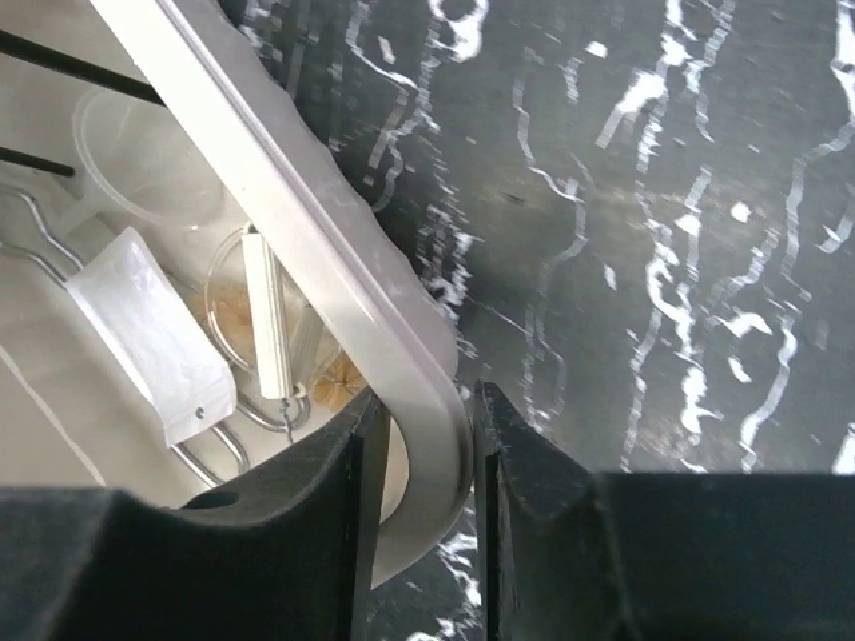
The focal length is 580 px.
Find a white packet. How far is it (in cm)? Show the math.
Pixel: (152, 334)
Edges: (100, 253), (211, 426)
Apparent size = √((211 − 100)² + (426 − 253)²) = 206 px
Real size ≈ 9.7 cm
Depth = focal length × real size ÷ apparent size = 580 × 9.7 ÷ 206 = 27.3 cm
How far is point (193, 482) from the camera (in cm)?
27.6
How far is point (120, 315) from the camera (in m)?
0.275
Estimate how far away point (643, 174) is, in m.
0.245
